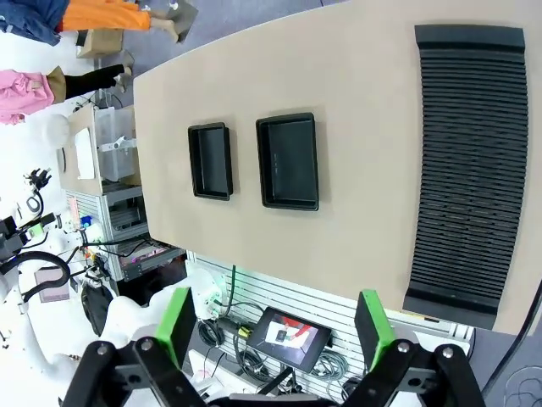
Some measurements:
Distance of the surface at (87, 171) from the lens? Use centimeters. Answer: It's roughly 176.4 cm from the lens.
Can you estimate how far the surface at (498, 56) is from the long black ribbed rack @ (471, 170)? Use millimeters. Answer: They're about 190 mm apart.
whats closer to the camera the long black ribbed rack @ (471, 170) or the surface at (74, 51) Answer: The long black ribbed rack @ (471, 170), I think.
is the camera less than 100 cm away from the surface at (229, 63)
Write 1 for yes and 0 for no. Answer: 1
